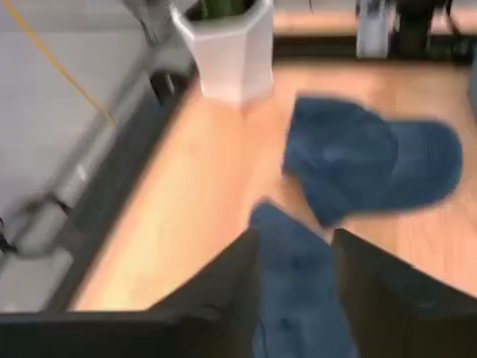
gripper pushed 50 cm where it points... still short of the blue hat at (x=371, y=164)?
No
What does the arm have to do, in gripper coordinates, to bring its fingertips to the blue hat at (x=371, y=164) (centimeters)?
The TCP reaches the blue hat at (x=371, y=164) after a tool-frame translation of 11.3 cm to the right, 5.0 cm down and 25.5 cm forward.
